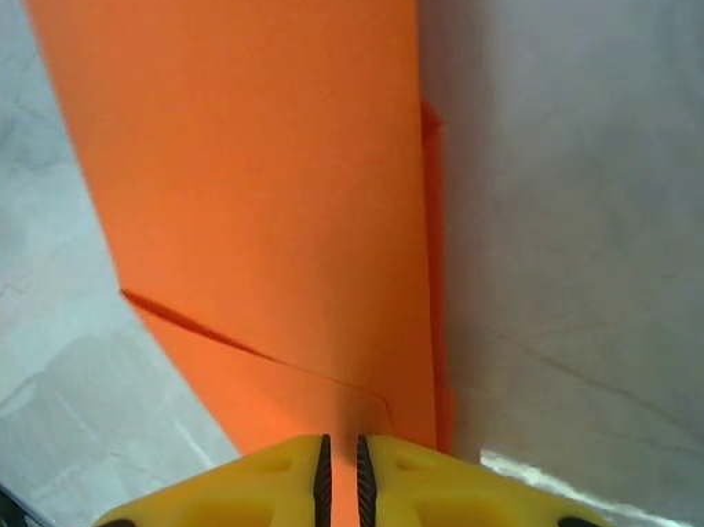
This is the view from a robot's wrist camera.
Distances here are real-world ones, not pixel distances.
Query: What distance is there between point (482, 70) and point (24, 180)?
Result: 13.7 cm
Query: What distance is there between point (170, 141) and point (630, 391)?
Result: 9.0 cm
Query: What distance is there between point (141, 85) and point (386, 21)?
Result: 5.7 cm
Query: What's the range from the camera to point (141, 85)?
Result: 10.4 cm
Query: Check: point (24, 180) nearer than 20 cm to camera? Write 1 for yes and 0 for no.
Result: 1
Query: Which one's further back, point (170, 141) or point (386, 21)?
Result: Point (170, 141)
